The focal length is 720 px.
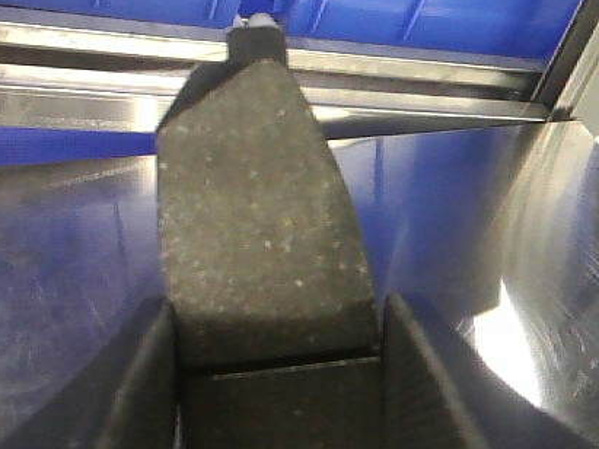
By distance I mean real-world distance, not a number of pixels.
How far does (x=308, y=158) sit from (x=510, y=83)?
26.33 inches

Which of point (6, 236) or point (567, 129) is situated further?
point (567, 129)

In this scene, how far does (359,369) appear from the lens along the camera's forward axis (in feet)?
0.375

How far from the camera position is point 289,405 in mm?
115

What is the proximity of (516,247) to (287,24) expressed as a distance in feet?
0.967

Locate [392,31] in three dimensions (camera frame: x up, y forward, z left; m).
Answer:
(0.192, 0.703, -0.093)

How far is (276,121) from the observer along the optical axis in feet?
0.382

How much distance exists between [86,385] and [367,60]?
61.2 cm

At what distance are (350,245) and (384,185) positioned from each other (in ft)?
1.649

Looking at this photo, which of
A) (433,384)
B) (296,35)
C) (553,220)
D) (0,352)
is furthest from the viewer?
(296,35)

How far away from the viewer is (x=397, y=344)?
0.107 m

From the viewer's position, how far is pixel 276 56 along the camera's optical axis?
0.270 m

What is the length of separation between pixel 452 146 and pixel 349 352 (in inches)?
22.46

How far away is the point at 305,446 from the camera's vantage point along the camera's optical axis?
0.118 metres

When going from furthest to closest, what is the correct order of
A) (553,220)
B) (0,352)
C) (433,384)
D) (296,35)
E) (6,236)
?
1. (296,35)
2. (553,220)
3. (6,236)
4. (0,352)
5. (433,384)

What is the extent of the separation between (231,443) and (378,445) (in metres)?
0.023

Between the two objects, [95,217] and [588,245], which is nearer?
[95,217]

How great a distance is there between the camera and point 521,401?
87 mm

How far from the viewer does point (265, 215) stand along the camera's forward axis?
11.3 centimetres

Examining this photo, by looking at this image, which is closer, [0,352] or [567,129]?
[0,352]

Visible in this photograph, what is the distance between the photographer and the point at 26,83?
544 mm

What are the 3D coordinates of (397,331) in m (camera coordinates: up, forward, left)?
(-0.016, 0.107, -0.014)

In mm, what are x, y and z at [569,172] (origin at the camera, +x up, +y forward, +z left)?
(48, 662, -245)
